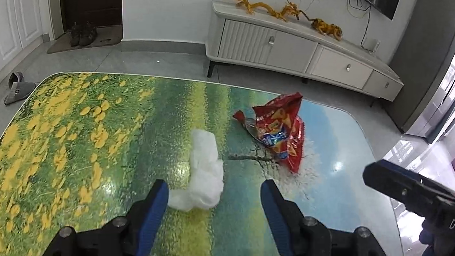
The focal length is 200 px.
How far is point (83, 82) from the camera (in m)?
0.250
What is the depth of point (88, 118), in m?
0.208
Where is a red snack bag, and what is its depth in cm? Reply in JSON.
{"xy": [277, 130], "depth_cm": 20.4}
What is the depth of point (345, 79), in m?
1.176
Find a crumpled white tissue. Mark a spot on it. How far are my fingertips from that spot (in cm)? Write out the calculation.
Where the fingertips would meet: at (214, 182), depth ≈ 13.1 cm
Crumpled white tissue: at (203, 172), depth ≈ 15.7 cm
Ahead = object depth - fingertip depth = 15.7 - 13.1 = 2.6 cm
Right of the fingertips ≈ -0.9 cm
Down from the fingertips ≈ -0.2 cm
Total distance = √(ahead² + right² + down²) = √(2.6² + (-0.9)² + (-0.2)²) = 2.8 cm
